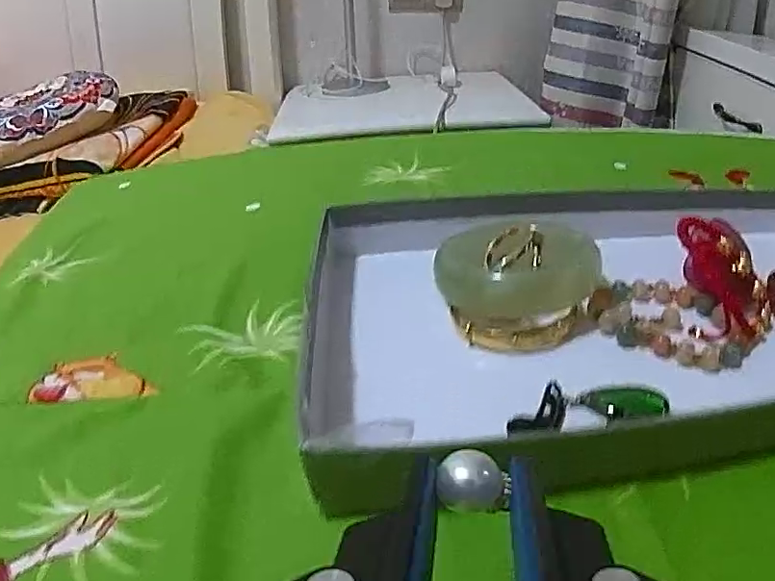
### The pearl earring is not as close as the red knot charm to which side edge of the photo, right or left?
right

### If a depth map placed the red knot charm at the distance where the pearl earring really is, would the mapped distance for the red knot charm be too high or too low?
too low

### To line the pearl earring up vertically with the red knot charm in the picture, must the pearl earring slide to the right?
yes

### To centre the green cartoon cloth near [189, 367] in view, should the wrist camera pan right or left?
left

